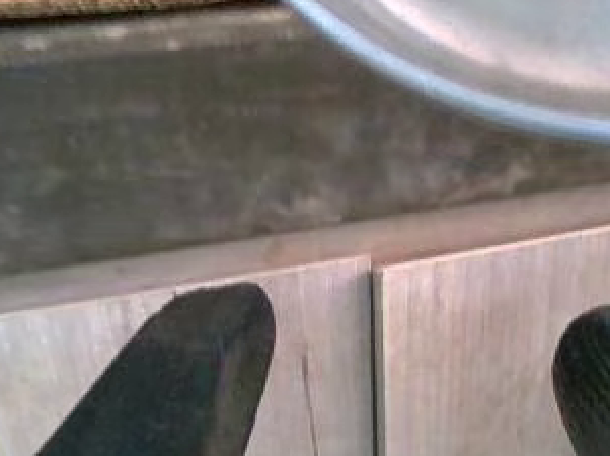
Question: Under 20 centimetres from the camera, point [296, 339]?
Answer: Nope.

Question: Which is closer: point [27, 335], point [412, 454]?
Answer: Point [27, 335].

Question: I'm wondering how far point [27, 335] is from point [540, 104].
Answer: Approx. 21.9 centimetres.

